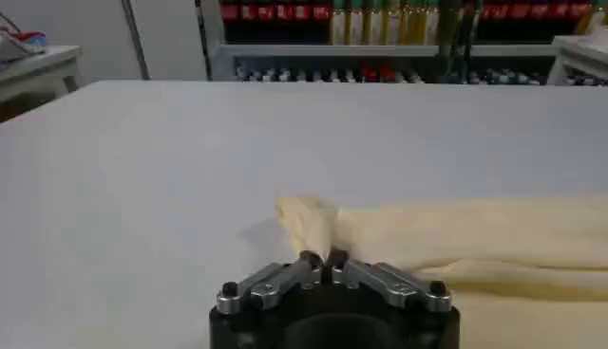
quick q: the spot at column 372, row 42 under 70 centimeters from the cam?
No
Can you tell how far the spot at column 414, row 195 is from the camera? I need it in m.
About 0.301 meters
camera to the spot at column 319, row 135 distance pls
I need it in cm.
About 41.1 centimeters
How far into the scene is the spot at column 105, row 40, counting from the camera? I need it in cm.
About 185.8 centimeters
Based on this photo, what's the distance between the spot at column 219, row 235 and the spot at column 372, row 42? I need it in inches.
About 47.4 inches
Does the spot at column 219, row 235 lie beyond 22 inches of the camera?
No
